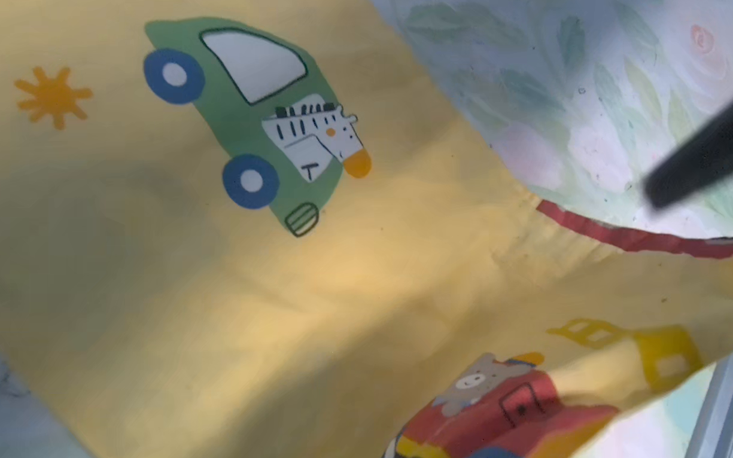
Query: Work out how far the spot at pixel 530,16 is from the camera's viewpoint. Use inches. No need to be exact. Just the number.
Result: 10
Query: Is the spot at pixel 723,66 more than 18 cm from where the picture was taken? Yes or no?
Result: Yes
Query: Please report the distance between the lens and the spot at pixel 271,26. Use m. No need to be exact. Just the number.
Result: 0.18
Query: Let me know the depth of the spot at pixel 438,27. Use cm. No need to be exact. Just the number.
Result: 21
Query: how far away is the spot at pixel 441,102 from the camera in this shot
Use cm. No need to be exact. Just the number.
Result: 20
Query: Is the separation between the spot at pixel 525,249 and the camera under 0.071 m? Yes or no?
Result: No
